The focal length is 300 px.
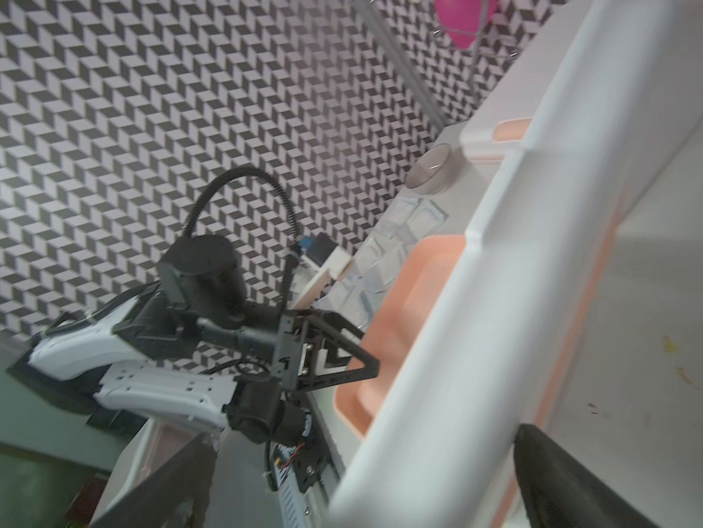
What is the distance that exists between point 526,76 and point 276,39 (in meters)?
0.530

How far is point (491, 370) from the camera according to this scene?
80 millimetres

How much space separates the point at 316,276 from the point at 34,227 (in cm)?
58.7

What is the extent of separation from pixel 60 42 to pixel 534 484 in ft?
2.596

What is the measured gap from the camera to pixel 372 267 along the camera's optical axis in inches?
25.51

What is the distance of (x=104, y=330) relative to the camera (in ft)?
1.091

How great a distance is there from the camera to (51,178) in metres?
0.519

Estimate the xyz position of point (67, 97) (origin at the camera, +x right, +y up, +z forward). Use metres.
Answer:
(-0.501, 0.271, 0.510)

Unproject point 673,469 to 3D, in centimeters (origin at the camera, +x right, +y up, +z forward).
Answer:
(23.0, -13.7, 21.2)

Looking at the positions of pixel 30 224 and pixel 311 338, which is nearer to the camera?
pixel 311 338

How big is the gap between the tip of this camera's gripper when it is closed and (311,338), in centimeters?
18.6

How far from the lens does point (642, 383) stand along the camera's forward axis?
0.250 meters

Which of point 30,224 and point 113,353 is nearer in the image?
point 113,353

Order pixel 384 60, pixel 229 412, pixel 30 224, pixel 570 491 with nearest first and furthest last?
pixel 570 491
pixel 229 412
pixel 30 224
pixel 384 60

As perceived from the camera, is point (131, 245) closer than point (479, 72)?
Yes

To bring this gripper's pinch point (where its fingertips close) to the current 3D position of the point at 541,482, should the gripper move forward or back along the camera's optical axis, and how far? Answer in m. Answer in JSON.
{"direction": "back", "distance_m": 0.021}

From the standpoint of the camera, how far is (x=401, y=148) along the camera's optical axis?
0.825m

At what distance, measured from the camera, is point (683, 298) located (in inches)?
10.43

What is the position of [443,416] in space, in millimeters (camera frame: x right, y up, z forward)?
(25, -38, 79)

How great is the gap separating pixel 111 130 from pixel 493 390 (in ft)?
2.386

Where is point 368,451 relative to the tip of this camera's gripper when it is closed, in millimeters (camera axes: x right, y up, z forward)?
(7, 6, -14)

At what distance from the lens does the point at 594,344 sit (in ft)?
0.946

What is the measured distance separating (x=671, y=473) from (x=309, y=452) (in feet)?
1.326

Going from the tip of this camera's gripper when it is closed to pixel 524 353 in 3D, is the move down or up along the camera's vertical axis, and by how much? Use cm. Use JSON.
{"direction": "up", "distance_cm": 3.1}

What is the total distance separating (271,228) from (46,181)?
0.414 m

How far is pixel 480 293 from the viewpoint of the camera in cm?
8.3

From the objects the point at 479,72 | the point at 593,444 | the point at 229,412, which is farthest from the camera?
the point at 479,72
